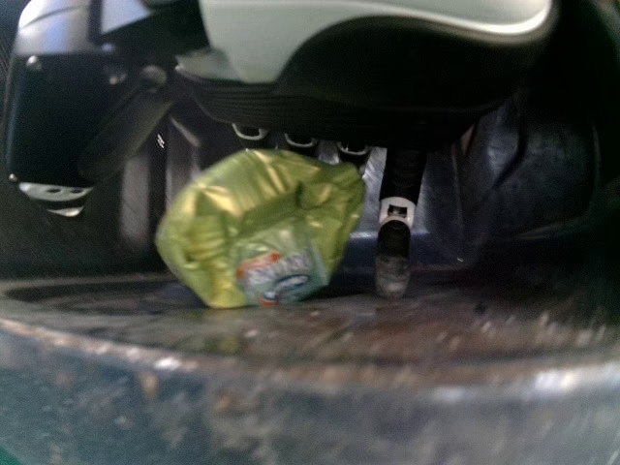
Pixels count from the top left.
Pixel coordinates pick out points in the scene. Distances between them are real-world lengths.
Euclidean the point at (x=58, y=366)–the point at (x=174, y=382)	2.6 cm.
the point at (x=174, y=382) z distance from camera	4.2 cm.
sensor-to-point at (x=58, y=366) distance	4.7 cm.
